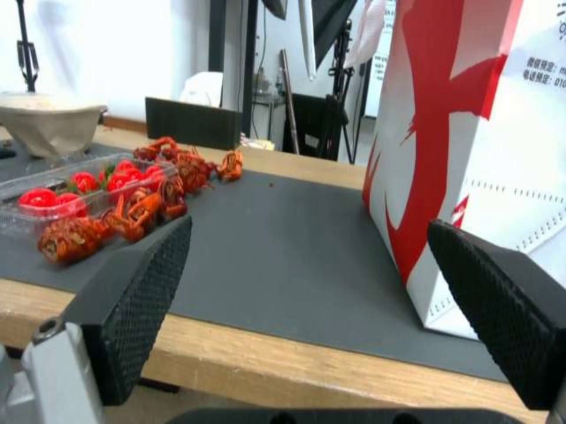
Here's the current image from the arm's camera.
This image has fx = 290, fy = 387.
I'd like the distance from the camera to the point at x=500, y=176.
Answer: 199 millimeters
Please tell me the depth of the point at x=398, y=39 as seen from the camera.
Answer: 322 millimeters
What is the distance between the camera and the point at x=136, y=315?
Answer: 80 millimeters
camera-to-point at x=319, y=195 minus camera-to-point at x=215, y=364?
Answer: 328 millimeters
